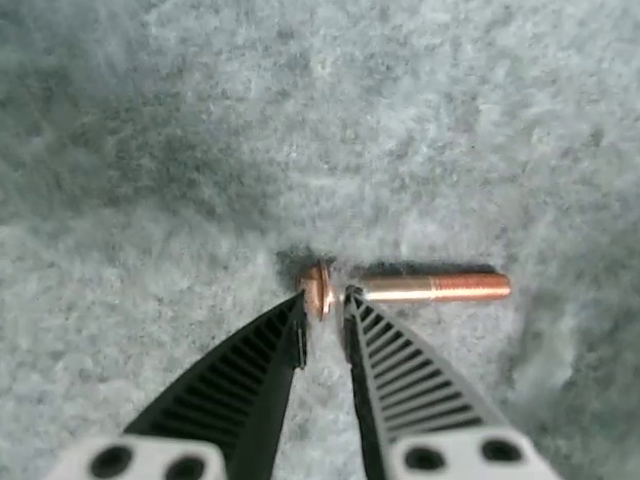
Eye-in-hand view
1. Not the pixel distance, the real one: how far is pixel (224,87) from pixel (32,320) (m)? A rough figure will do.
approx. 0.10 m
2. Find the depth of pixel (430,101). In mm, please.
approx. 152 mm
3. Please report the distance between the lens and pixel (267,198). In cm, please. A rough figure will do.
approx. 15 cm
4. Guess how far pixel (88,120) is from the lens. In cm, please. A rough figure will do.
approx. 15 cm
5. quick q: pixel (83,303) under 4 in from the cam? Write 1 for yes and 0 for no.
0
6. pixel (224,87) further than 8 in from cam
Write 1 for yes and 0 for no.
0
